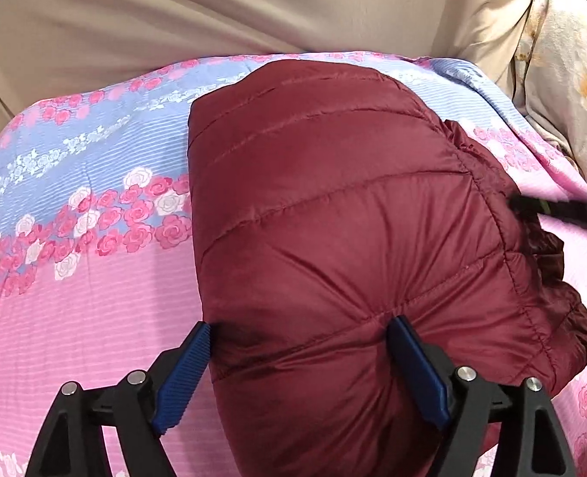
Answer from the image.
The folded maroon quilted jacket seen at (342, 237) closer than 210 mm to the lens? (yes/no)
yes
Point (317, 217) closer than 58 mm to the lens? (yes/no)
no
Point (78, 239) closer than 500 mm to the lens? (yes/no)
yes
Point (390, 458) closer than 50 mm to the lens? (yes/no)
no
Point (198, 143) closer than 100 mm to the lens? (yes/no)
no
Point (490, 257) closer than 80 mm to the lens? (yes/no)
no
